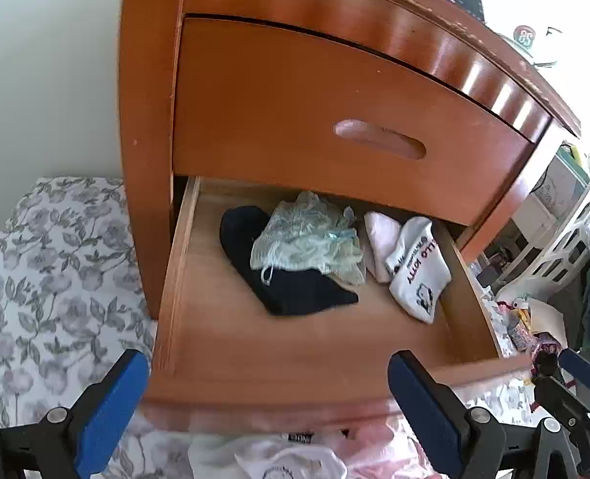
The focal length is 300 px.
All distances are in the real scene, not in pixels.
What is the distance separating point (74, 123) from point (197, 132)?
1.750ft

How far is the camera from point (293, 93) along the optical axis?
22.0cm

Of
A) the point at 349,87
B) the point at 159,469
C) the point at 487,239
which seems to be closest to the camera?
the point at 349,87

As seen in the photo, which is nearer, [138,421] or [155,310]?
[138,421]

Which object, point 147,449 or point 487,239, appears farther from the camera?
point 487,239

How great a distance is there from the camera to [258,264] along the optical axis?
30.0 centimetres

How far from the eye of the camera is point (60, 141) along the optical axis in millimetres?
527

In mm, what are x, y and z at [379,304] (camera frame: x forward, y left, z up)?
(349, -105, -78)

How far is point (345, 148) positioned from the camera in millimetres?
262

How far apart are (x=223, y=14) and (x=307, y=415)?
284 millimetres

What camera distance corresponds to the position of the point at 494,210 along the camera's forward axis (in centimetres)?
32.6

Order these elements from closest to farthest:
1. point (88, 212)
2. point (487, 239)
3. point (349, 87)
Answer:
point (349, 87)
point (487, 239)
point (88, 212)

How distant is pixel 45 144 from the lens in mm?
519

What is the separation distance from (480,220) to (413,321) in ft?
0.541

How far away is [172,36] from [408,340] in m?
0.382

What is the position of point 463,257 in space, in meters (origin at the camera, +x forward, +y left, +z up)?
(0.393, -0.253, -0.021)

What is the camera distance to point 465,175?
293 mm

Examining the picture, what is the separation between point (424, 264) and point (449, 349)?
118 millimetres

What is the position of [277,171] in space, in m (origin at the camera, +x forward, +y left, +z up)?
(0.272, 0.016, 0.064)

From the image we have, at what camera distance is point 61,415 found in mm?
52

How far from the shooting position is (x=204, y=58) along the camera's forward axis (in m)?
0.187

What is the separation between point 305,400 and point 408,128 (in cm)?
24.0

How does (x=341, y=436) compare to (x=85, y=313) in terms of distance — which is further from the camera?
(x=85, y=313)
